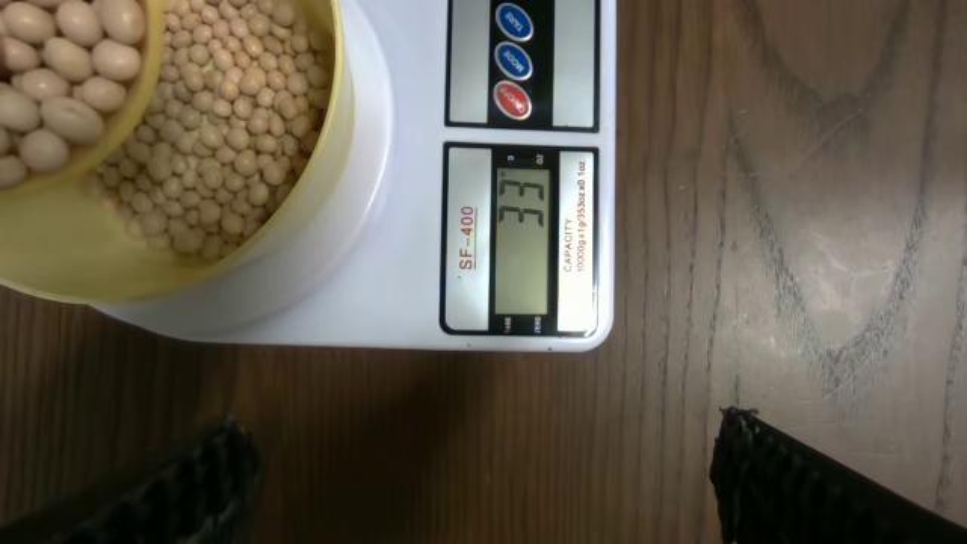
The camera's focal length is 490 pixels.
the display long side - 51 mm
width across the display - 19 mm
